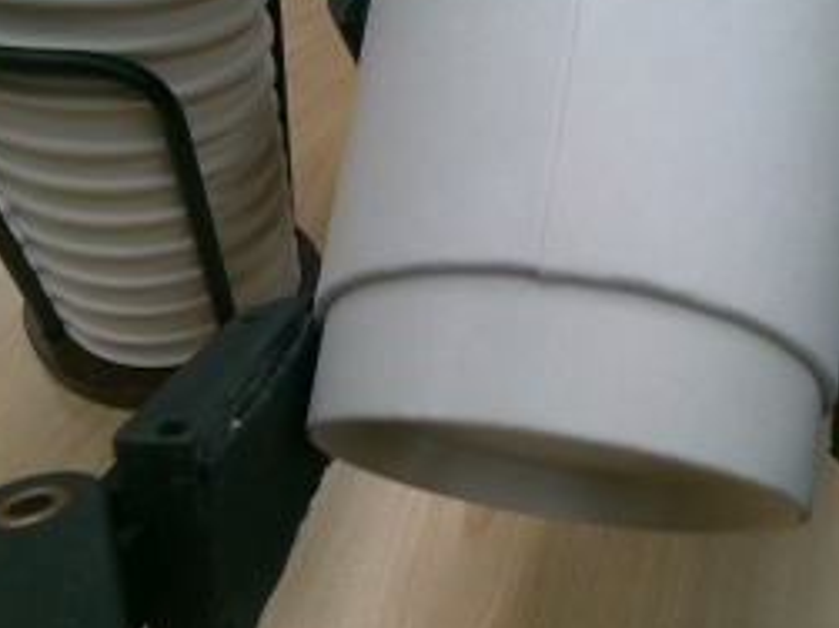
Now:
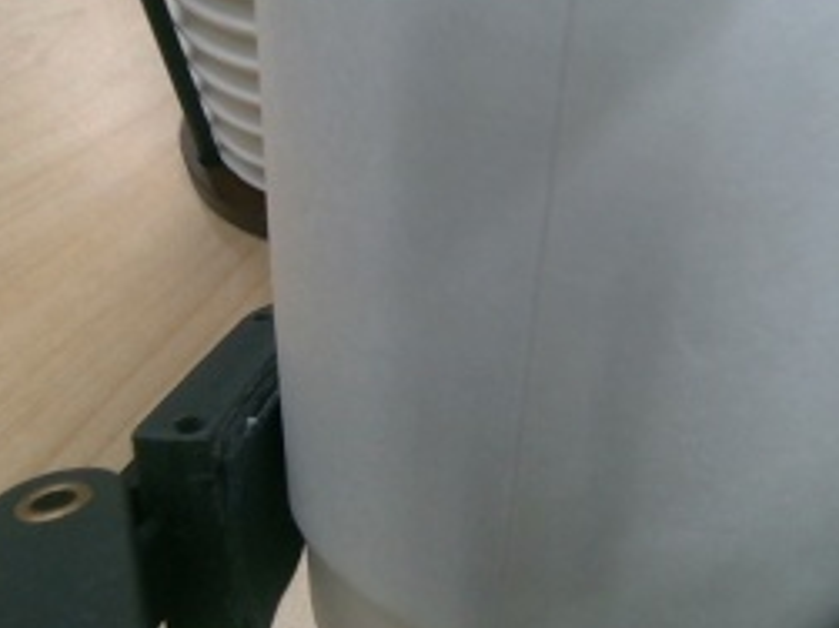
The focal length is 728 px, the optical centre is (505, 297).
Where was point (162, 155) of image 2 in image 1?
[4, 333]
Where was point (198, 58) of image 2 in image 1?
[30, 244]
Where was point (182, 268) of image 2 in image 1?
[26, 449]
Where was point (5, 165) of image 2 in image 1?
out of view
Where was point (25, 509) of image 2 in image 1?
on the gripper
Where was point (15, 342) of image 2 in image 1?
out of view
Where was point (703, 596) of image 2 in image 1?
out of view
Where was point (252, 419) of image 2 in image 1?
on the gripper
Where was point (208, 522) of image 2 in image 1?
on the gripper
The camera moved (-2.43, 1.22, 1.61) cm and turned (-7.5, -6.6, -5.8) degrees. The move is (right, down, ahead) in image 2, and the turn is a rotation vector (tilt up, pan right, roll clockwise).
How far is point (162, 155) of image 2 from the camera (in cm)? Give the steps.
Match in image 1: (4, 333)
Lens distortion: small
Without the rotation = (4, 333) rotated by (7.5, 6.6, 5.8) degrees = (120, 195)
Shift in x = 120 - 162 = -42 px
Pixels from centre = 120 - 505 = -385 px
Depth = (focal length × move right - pixels from centre × move ahead) / shift = (728 × (-2.43) - (-385) × 1.61) / (-42) = (-1769.04 - (-619.85)) / (-42) = -1149.19 / (-42) = 27.4 cm
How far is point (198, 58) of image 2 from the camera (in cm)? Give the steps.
Match in image 1: (30, 244)
Lens distortion: small
Without the rotation = (30, 244) rotated by (7.5, 6.6, 5.8) degrees = (145, 111)
Shift in x = 145 - 198 = -53 px
Pixels from centre = 145 - 505 = -360 px
Depth = (focal length × move right - pixels from centre × move ahead) / shift = (728 × (-2.43) - (-360) × 1.61) / (-53) = (-1769.04 - (-579.6)) / (-53) = -1189.44 / (-53) = 22.4 cm
